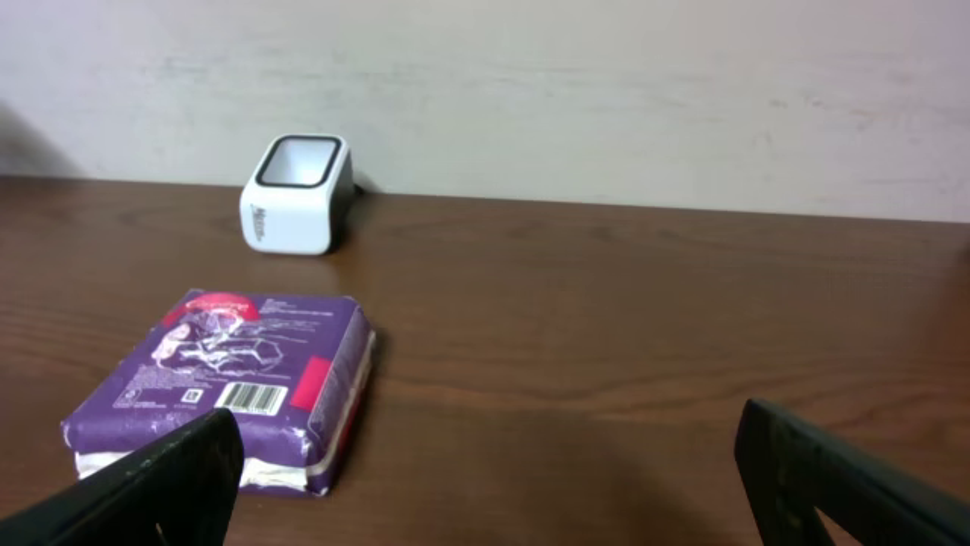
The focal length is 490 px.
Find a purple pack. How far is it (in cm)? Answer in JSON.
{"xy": [261, 355], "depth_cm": 26.7}
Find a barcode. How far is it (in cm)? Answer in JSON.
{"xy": [253, 399], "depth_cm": 24.1}
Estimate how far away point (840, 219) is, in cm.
55.6
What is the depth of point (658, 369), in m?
0.35
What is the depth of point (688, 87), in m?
0.51
